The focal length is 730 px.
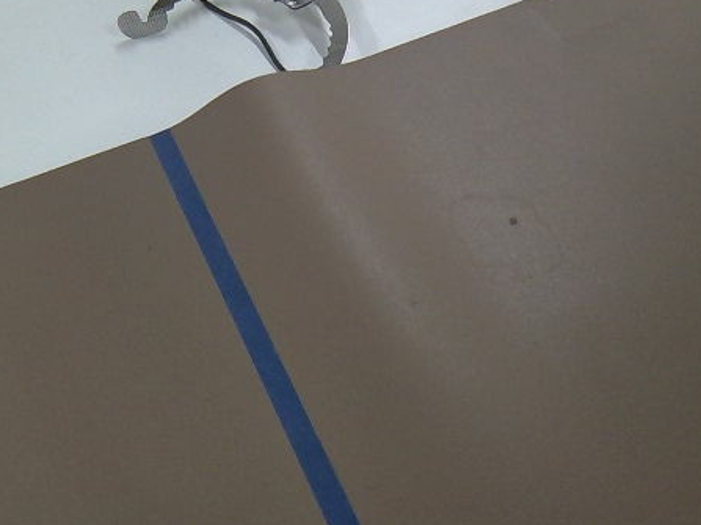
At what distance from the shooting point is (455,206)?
31.8 centimetres

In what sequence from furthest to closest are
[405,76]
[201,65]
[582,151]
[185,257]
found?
[201,65]
[405,76]
[582,151]
[185,257]

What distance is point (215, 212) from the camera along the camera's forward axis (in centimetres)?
31.7

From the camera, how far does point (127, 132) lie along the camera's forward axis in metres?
0.480

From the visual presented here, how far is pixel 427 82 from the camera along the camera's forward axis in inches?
14.04

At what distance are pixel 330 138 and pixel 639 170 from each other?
0.139m

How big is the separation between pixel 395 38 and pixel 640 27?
0.633 ft

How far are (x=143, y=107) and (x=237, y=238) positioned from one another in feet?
0.732

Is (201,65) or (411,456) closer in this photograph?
(411,456)

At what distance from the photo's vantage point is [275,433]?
265 millimetres

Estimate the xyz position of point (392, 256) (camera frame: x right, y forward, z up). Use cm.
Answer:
(1.8, 30.5, 0.3)

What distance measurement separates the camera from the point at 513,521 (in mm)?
247

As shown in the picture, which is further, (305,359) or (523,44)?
(523,44)

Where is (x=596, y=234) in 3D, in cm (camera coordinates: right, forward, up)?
(10.4, 31.0, 1.2)

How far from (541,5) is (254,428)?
264 millimetres

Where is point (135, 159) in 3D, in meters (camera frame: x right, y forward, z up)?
(-0.098, 0.334, 0.047)

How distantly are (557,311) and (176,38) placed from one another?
1.184ft

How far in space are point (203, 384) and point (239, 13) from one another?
34.9 cm

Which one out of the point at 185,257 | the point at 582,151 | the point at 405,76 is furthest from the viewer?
the point at 405,76

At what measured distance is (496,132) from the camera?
34.0cm

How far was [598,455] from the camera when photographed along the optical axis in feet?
0.851

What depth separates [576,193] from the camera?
1.053ft
